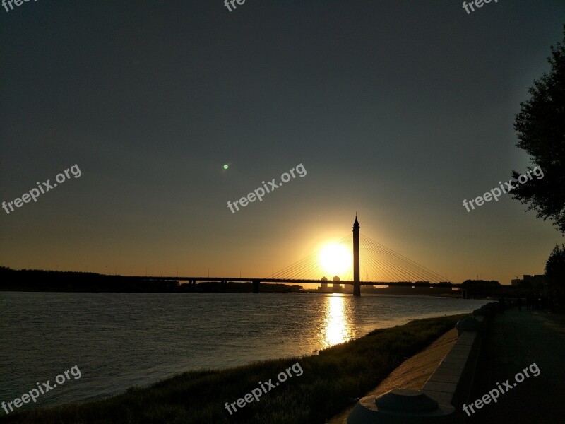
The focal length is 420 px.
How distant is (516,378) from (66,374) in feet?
64.5

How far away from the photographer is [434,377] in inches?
307

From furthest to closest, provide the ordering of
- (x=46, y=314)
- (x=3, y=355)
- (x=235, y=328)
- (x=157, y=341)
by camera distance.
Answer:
(x=46, y=314), (x=235, y=328), (x=157, y=341), (x=3, y=355)

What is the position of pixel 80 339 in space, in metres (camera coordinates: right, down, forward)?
(-16.87, 10.66, 35.50)

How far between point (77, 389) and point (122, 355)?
9440 mm

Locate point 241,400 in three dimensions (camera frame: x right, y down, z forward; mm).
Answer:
(-1131, 5153, 11617)

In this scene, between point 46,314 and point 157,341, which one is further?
point 46,314

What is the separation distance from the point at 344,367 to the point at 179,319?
1864 inches

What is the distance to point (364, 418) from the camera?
4.53 m

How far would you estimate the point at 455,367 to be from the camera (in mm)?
8750

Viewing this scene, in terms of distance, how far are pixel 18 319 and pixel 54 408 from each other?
1997 inches

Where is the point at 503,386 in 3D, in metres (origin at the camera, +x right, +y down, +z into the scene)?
(5.16, 4.06, 9.89)

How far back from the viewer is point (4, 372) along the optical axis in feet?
72.3

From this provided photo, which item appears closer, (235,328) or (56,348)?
(56,348)

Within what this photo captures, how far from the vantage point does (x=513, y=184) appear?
2225 cm

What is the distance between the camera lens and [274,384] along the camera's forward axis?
44.1 feet

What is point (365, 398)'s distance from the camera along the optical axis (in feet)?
16.9

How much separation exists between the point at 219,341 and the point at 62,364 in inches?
478

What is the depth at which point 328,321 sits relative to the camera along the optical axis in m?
58.1

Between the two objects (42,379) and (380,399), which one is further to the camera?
(42,379)

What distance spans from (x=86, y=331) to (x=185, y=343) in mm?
14919

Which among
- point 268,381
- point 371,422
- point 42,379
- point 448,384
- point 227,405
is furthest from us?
point 42,379

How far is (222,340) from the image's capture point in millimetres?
34375
